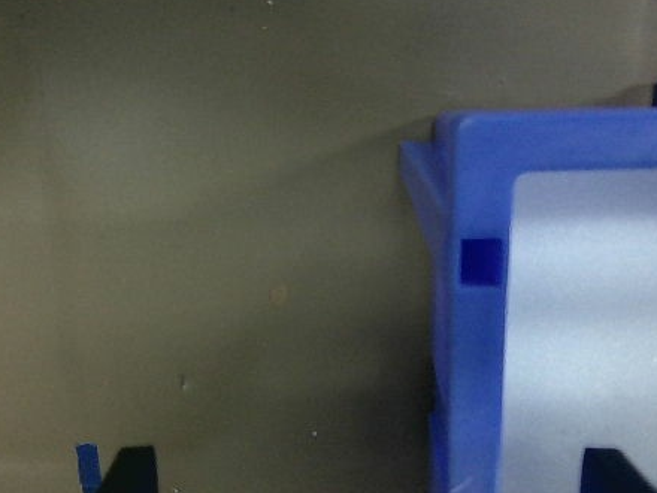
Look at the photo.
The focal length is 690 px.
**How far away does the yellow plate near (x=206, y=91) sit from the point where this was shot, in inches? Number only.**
no yellow plate in view

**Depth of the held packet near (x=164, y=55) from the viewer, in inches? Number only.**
no held packet in this image

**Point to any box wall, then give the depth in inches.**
(x=472, y=330), 5.7 inches

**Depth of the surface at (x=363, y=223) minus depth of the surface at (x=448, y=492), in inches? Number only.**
4.7

